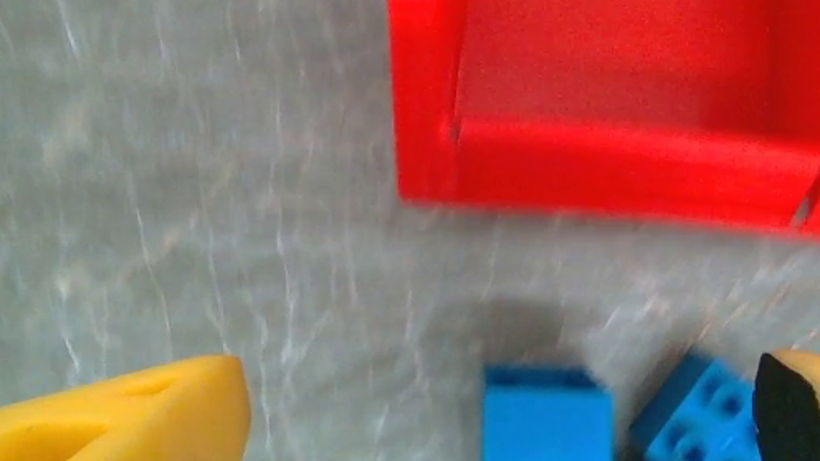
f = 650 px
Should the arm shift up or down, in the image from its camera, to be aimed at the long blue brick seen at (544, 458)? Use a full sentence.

From the wrist cam's viewpoint, getting the tool on the long blue brick seen at (544, 458) means going down.

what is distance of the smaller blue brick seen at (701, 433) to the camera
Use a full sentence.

Seen from the camera, the smaller blue brick seen at (701, 433) lies at a depth of 17.0 cm.

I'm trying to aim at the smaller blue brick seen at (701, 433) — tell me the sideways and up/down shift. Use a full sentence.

Pointing the fingers straight at the smaller blue brick seen at (701, 433) calls for a shift of 5.6 cm to the right and 7.0 cm down.

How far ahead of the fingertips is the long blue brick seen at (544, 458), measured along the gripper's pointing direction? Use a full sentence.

The along-axis distance from the fingertips to the long blue brick seen at (544, 458) works out to 4.1 cm.

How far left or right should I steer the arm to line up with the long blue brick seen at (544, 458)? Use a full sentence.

The horizontal offset in the image from the tool tip to the long blue brick seen at (544, 458) is 1.3 cm to the right.

